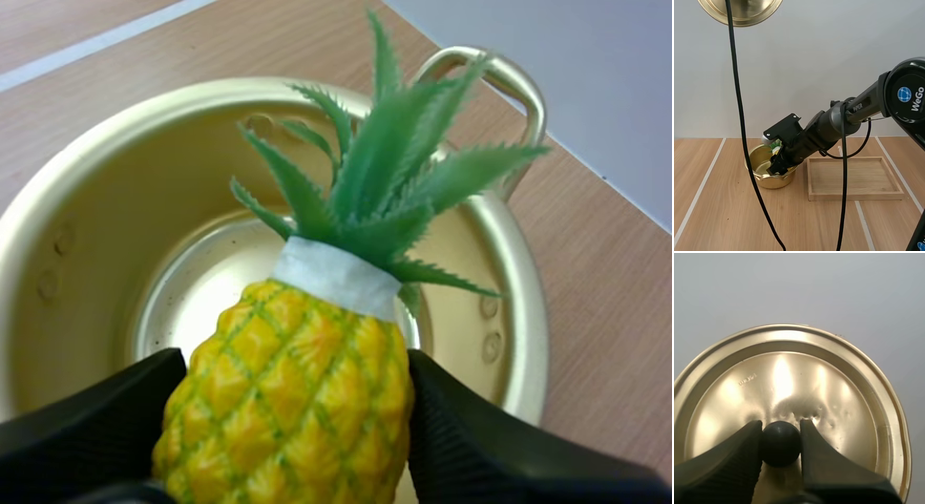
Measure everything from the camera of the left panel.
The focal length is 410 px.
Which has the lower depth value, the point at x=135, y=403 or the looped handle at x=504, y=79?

the point at x=135, y=403

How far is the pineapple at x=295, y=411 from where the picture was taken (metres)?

0.075 metres

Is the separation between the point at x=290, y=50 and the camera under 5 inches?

nope

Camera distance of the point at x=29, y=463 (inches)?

2.4 inches

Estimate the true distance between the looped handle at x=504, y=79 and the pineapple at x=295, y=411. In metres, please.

0.127 metres

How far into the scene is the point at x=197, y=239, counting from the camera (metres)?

0.186 metres

